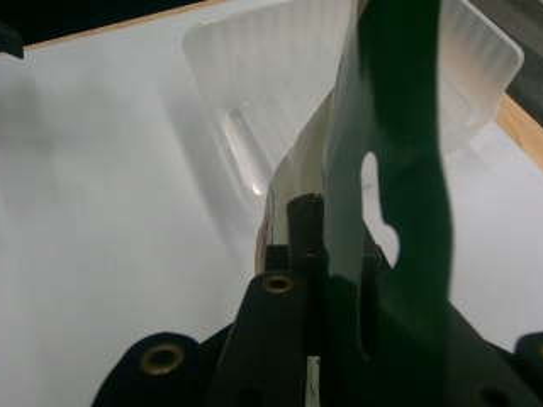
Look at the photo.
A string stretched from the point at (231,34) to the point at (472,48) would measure 20cm.
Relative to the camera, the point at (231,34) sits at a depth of 29cm.
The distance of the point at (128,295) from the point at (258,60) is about 22cm.
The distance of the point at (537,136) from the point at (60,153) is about 46cm.
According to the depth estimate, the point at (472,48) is 30cm from the camera.
